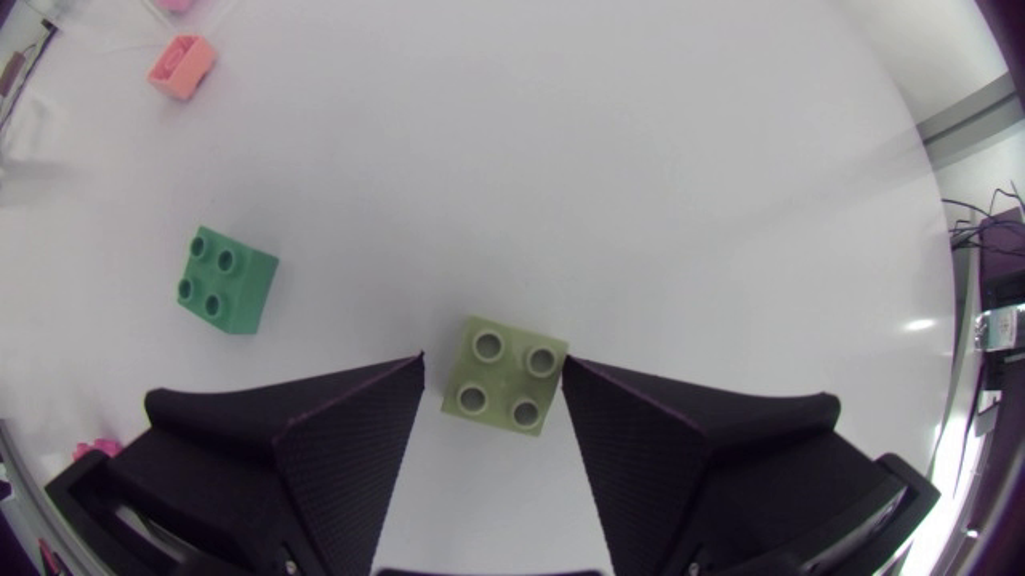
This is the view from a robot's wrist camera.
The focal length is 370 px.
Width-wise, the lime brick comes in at 1.2 inches.
